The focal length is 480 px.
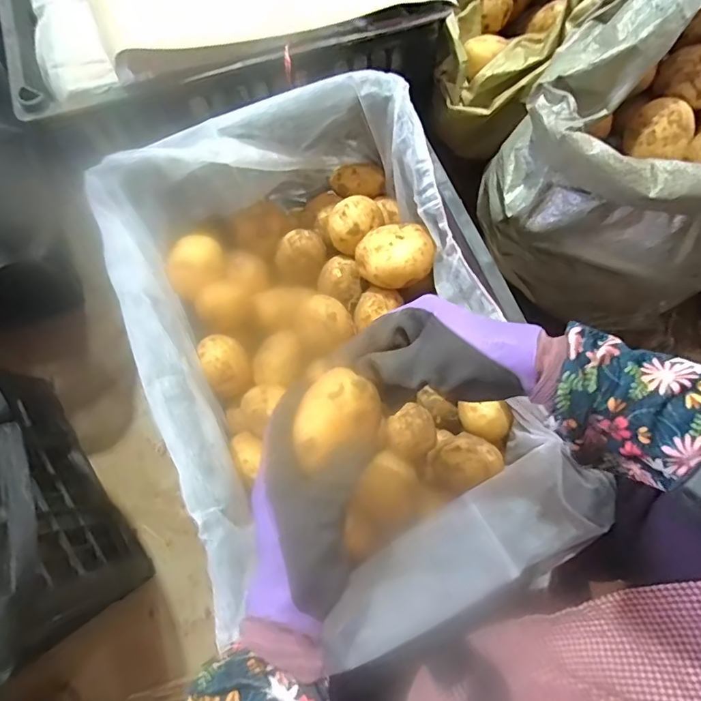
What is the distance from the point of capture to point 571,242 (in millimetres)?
486

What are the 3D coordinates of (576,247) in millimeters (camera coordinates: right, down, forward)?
(230, -105, 489)

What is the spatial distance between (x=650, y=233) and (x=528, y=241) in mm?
111

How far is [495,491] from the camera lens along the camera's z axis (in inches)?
16.18

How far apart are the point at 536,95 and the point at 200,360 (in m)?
0.41

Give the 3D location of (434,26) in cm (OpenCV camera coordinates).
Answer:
(10.0, -38.9, 57.6)

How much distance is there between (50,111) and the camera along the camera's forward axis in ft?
1.69

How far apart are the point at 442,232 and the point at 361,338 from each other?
0.749 ft

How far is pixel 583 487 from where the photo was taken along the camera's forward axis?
405mm

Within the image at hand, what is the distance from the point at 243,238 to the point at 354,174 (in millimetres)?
157

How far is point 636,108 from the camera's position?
47.0 centimetres

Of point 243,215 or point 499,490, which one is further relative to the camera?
point 243,215

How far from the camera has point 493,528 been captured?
1.302 ft

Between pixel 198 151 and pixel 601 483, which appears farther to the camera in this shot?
pixel 198 151

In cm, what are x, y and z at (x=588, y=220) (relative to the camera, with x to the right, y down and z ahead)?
(22.9, -12.5, 46.2)

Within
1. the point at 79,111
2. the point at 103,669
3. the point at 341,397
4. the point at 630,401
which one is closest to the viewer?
the point at 630,401

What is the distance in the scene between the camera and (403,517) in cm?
48.6

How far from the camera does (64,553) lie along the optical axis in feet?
1.70

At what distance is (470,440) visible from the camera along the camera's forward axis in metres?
0.49

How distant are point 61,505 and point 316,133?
20.77 inches

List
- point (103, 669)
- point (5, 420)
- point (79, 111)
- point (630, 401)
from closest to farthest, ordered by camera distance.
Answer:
point (630, 401) < point (5, 420) < point (79, 111) < point (103, 669)

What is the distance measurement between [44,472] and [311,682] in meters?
0.47
